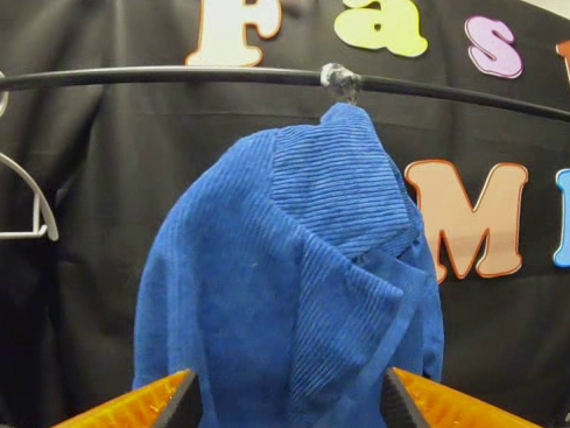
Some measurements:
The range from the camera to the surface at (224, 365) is 20.4 cm.
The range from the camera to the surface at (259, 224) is 21.5 cm.
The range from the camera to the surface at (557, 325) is 68.8 cm.
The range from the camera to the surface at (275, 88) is 71.7 cm.
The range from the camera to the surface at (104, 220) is 66.1 cm.
